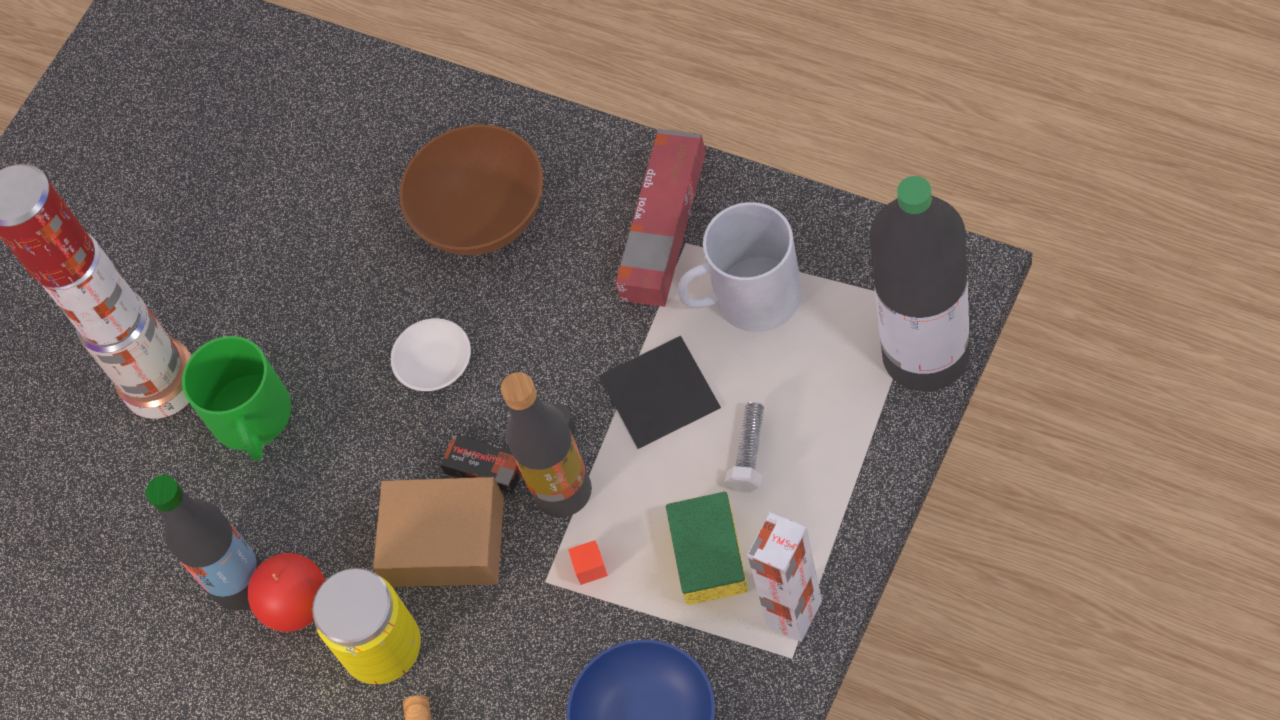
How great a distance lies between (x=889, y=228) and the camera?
195.3cm

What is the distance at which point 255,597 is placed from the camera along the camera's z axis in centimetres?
210.5

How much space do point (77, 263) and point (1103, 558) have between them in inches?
56.22

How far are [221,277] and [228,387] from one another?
0.140 metres

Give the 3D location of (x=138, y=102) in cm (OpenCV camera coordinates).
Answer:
(-57.5, -29.5, 248.5)

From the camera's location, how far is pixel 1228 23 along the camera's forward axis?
3.182 metres

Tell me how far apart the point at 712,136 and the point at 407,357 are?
1072 millimetres

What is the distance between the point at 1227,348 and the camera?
2.943 m

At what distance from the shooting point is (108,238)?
2403mm

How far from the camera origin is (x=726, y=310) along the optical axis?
87.10 inches

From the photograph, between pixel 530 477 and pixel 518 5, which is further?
pixel 518 5

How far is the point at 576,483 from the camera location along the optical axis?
2119 millimetres

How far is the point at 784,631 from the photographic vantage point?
2062 millimetres

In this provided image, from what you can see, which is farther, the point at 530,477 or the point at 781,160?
the point at 781,160

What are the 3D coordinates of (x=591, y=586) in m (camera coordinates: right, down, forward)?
(-0.048, 0.222, 2.124)

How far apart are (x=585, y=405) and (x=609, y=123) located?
13.54 inches

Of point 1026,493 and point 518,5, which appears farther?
point 518,5

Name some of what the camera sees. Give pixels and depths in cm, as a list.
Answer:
- box (439, 532): 212.0 cm
- cube (587, 562): 210.5 cm
